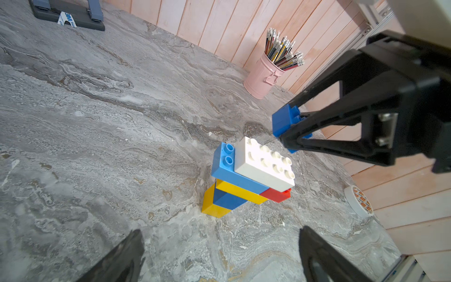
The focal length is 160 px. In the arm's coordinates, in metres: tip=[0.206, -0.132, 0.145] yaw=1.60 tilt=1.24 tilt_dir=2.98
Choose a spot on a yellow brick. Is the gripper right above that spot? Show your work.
Yellow brick: pixel (223, 185)
Where the gripper would land: (166, 261)
Error right in the picture ≈ 0.023 m
Error up in the picture ≈ 0.053 m
Picture right, in the arm's axes = (cos(yaw), sin(yaw)) = (cos(1.60), sin(1.60)) = (-0.029, 1.000)
Picture up, in the arm's axes = (-sin(yaw), cos(yaw)) = (-1.000, -0.029)
Move = error right × picture right + error up × picture up = 0.023 × (-0.029, 1.000) + 0.053 × (-1.000, -0.029) = (-0.054, 0.021) m
New position = tip + move = (0.206, -0.132) + (-0.054, 0.021) = (0.152, -0.111) m
Length of the move = √((-0.054)² + 0.021²) = 0.058 m
Lined up (within 0.02 m)? 0.058 ≥ 0.02, so no
